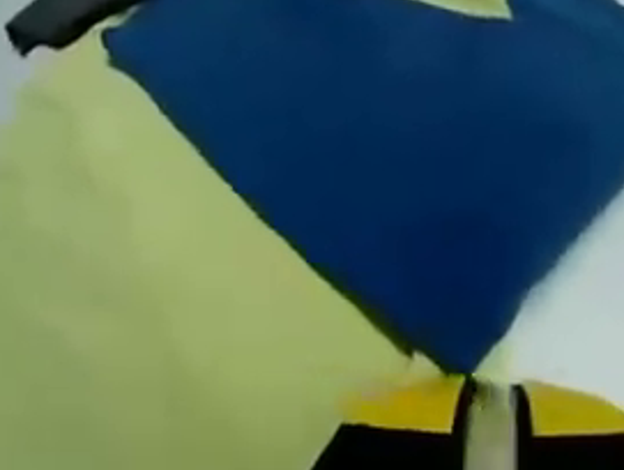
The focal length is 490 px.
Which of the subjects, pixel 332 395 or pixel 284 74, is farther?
pixel 284 74

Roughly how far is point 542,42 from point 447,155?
0.07 metres

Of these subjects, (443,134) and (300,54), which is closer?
(443,134)

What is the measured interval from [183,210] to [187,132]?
1.60 inches

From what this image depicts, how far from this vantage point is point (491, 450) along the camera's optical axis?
0.369 ft

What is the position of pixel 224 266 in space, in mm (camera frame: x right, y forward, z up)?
(-32, 178, -12)

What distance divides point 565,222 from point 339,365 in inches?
3.22

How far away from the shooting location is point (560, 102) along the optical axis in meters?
0.16

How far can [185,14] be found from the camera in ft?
0.89

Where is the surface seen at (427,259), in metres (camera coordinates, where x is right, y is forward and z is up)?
(0.034, 0.145, -0.008)

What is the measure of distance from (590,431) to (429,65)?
153mm

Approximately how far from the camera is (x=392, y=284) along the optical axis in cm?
14.6

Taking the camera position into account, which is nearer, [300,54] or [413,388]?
[413,388]

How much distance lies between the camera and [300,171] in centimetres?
18.1

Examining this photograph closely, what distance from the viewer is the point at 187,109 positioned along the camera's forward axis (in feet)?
0.74

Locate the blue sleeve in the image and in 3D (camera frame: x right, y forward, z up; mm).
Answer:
(397,116), at (31, 177, 44)

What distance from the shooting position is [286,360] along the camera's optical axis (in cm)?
15.2

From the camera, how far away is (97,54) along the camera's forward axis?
29.8 centimetres
